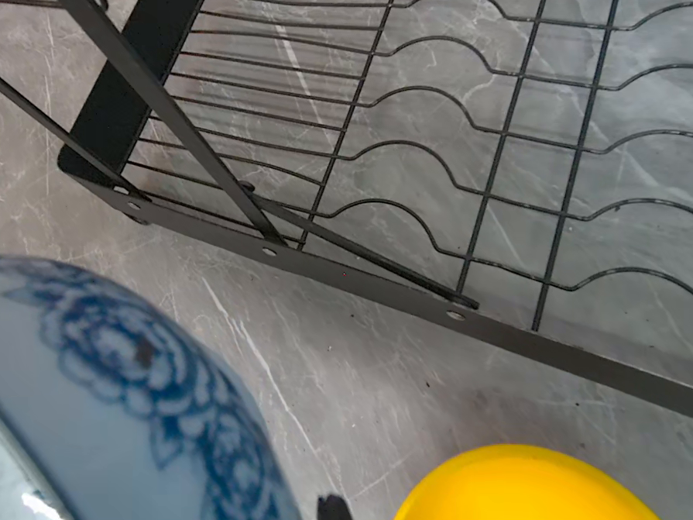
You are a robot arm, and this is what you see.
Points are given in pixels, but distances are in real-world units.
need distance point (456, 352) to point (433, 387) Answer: About 2.1 centimetres
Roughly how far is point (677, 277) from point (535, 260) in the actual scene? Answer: About 6.2 centimetres
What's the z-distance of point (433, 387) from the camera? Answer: About 28.7 centimetres
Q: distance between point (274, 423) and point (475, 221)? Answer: About 15.6 centimetres
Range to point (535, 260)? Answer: About 28.9 centimetres
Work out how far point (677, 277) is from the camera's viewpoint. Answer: About 27.2 centimetres
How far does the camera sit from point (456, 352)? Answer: About 28.9 centimetres
